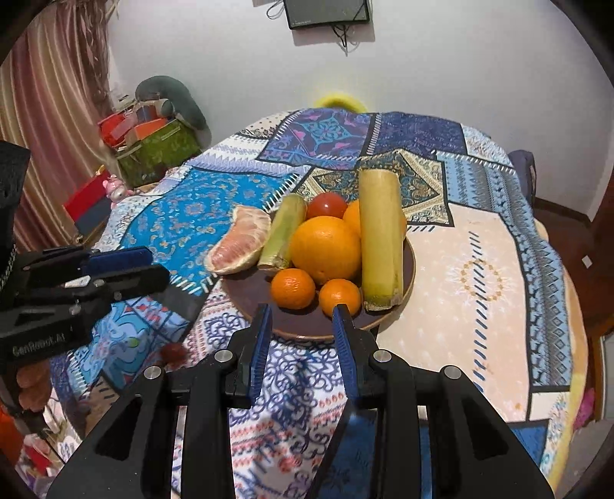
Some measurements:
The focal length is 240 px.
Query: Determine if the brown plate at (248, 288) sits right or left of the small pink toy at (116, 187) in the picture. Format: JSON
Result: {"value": "right"}
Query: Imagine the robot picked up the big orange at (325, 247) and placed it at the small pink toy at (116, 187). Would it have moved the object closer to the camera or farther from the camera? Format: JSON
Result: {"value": "farther"}
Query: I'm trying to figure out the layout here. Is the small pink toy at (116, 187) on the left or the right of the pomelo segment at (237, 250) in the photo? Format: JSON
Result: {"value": "left"}
